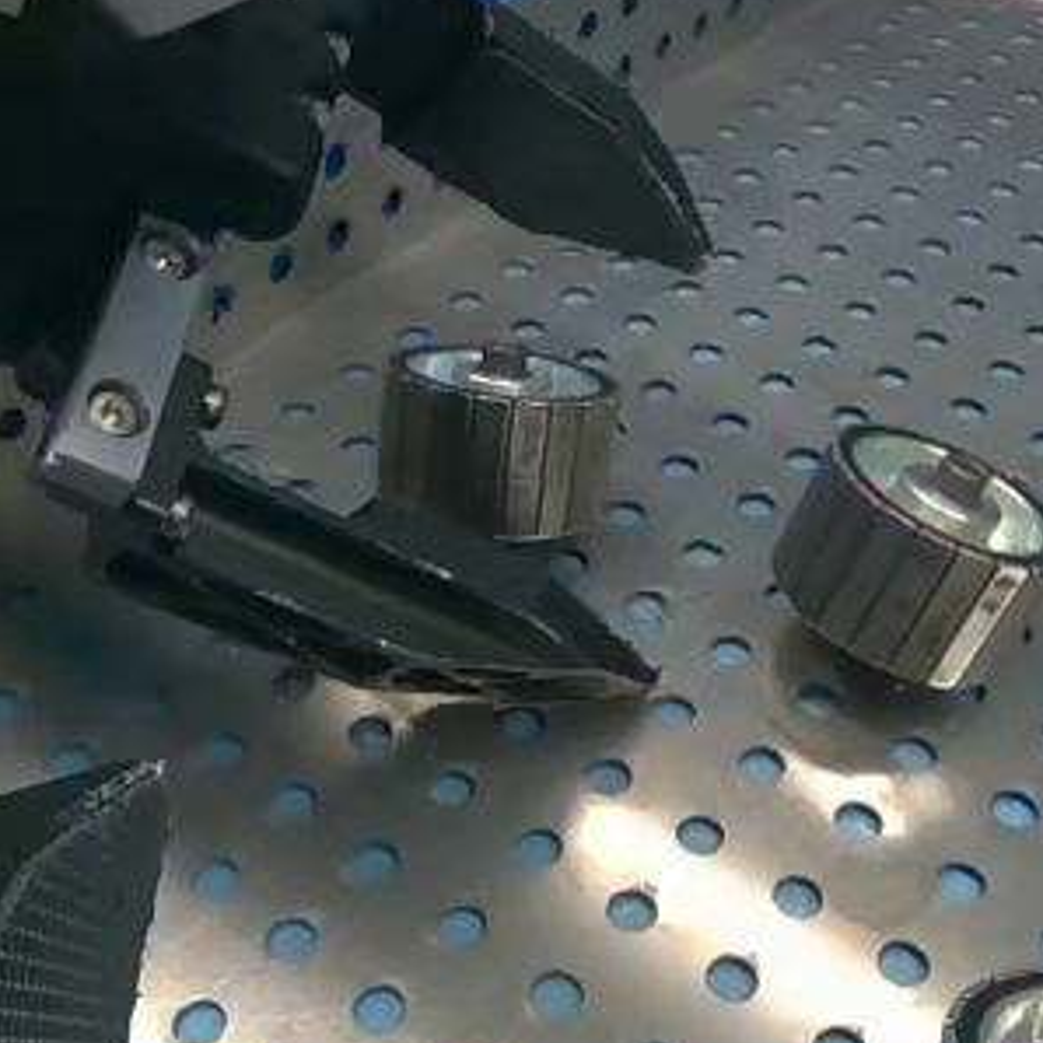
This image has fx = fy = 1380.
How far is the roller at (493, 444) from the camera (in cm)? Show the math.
Physical span ≈ 3.7 cm
Endpoints: (379, 444), (614, 444)
Span in pixels = 614 - 379 = 235 px
Depth = focal length × physical span / span in pixels = 1380 × 3.7 / 235 = 21.7 cm
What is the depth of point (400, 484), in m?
0.217
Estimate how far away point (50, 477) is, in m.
0.152
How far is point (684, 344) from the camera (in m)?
0.274
